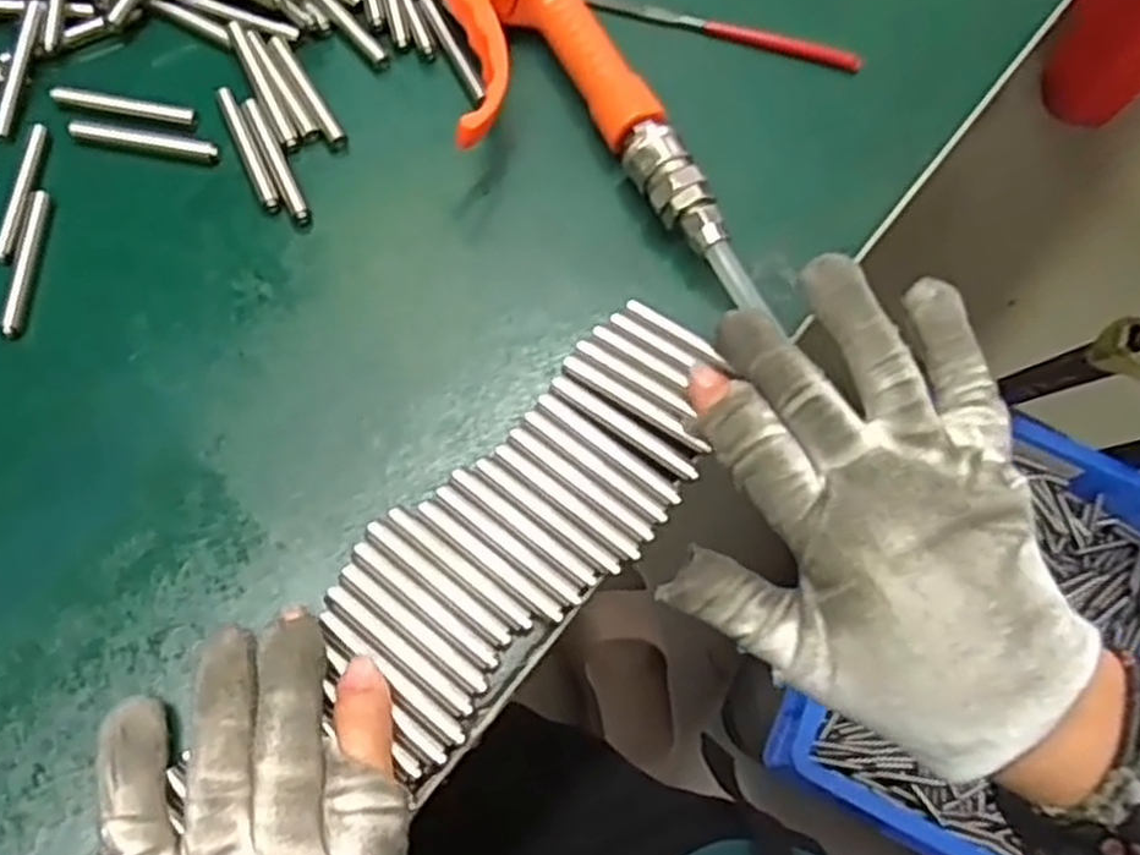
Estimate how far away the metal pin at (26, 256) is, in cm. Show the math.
Edges: (44, 189), (8, 340)
True size ≈ 5.7 cm
Size in the image = √((44 - 8)² + (340 - 189)²) = 155 px
Focal length ≈ 930 px
Depth = focal length · true size / size in the image = 930 · 5.7 / 155 = 34.2 cm
